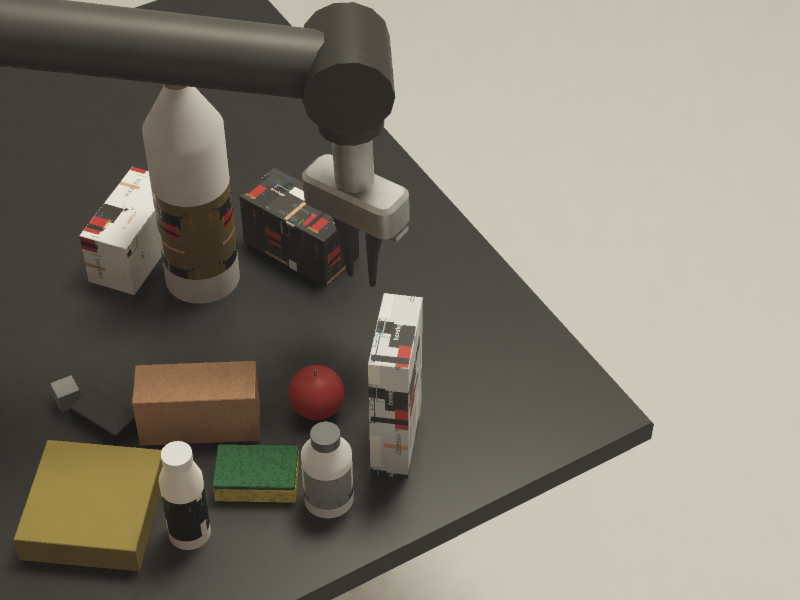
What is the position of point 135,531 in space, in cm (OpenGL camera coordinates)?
(-26.5, -23.2, -156.7)

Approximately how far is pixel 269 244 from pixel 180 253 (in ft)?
0.436

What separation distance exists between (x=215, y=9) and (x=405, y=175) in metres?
0.445

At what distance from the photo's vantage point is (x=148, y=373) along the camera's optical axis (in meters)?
1.664

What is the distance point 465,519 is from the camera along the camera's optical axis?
162.6 cm

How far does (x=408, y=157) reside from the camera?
2011mm

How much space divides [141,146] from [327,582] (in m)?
0.715

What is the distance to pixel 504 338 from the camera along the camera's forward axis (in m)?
1.795

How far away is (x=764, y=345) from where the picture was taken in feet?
9.082

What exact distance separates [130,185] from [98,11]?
0.436m

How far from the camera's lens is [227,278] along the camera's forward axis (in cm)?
182.5

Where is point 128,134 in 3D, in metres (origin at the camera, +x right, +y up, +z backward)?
(-0.355, 0.216, -2.043)

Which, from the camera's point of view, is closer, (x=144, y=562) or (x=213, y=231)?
(x=144, y=562)

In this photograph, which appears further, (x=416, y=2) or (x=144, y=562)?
(x=416, y=2)

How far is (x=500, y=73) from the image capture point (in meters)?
3.299

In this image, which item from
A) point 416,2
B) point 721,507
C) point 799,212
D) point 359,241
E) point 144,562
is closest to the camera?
point 144,562

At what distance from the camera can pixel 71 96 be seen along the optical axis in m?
2.096
